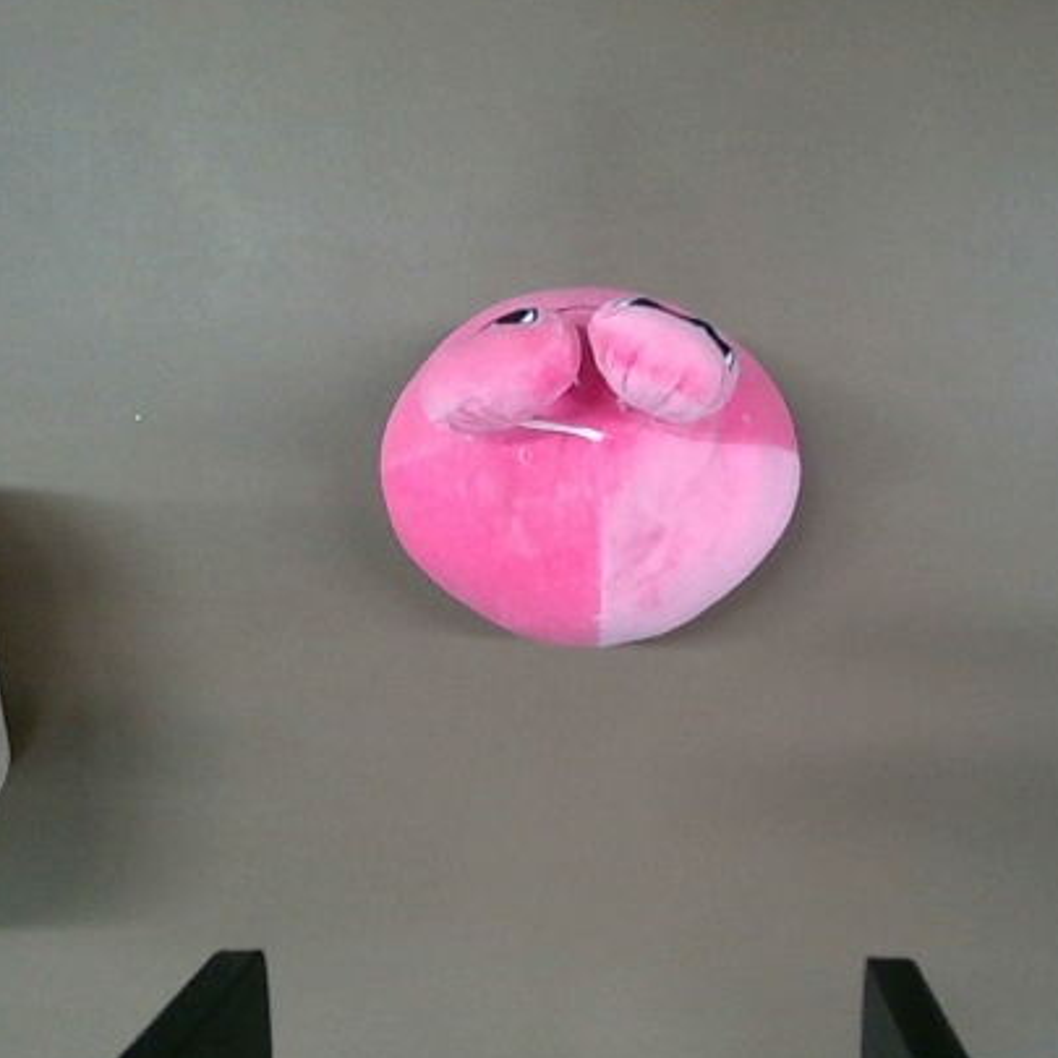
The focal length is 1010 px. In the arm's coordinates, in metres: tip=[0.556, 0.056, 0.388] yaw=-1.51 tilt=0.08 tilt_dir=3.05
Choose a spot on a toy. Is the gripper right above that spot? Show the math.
Toy: at (594, 455)
Going straight down, the gripper lands at: (619, 632)
Error right in the image ≈ -0.007 m
Error up in the image ≈ 0.076 m
Image right, in the arm's axes = (cos(yaw), sin(yaw)) = (cos(-1.51), sin(-1.51)) = (0.061, -0.998)
Image up, in the arm's axes = (-sin(yaw), cos(yaw)) = (0.998, 0.061)
Move = error right * image right + error up * image up = -0.007 * (0.061, -0.998) + 0.076 * (0.998, 0.061) = (0.075, 0.012) m
Target = tip + move = (0.556, 0.056) + (0.075, 0.012) = (0.631, 0.068) m
Distance to move = sqrt(0.075^2 + 0.012^2) = 0.076 m
Lined up (within 0.02 m)? 0.076 >= 0.02, so no
